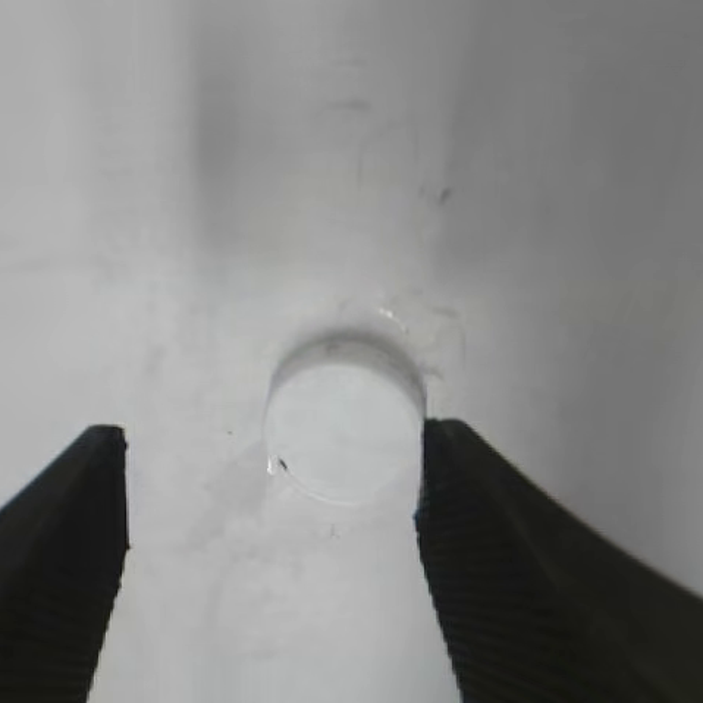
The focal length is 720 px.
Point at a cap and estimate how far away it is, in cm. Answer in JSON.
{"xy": [342, 420], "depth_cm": 16.5}
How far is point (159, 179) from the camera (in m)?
0.159
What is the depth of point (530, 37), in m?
0.137
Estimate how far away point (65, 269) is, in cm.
17.1
